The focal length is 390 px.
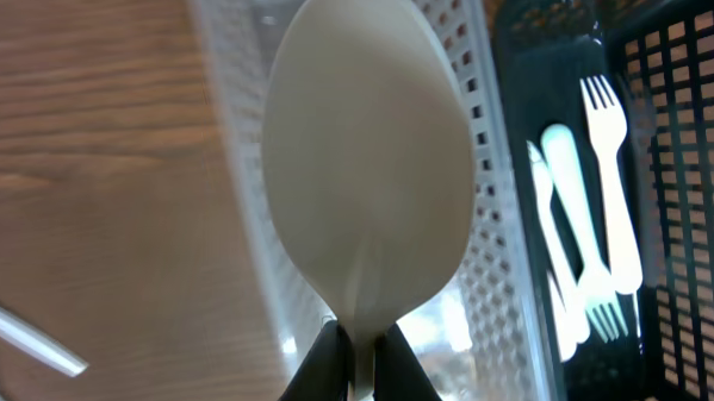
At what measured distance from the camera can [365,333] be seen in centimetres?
9.3

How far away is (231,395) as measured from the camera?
0.924 ft

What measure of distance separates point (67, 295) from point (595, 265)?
37.6cm

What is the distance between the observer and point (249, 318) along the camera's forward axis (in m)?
0.277

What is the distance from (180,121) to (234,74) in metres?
0.048

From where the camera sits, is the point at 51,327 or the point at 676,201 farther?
the point at 51,327

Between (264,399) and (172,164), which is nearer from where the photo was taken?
(172,164)

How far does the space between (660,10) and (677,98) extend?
0.051 metres

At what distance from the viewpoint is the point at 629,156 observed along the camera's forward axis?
0.265m

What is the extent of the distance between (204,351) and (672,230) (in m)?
0.331

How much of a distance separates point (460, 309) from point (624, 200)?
0.454 feet

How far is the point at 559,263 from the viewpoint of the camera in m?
0.279

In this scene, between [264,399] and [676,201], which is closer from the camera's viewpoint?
[676,201]

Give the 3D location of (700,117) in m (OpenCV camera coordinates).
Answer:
(0.193, -0.047, 0.216)

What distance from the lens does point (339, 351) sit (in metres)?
0.075

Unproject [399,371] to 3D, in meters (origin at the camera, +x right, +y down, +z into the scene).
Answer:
(0.007, 0.029, 0.066)

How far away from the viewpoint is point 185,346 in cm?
27.5

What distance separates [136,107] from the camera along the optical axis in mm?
257

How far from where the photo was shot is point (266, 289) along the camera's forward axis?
27.6cm

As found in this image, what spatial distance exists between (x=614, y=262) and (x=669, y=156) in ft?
0.271

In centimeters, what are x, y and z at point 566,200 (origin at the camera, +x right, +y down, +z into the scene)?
(14.9, 0.0, 27.4)
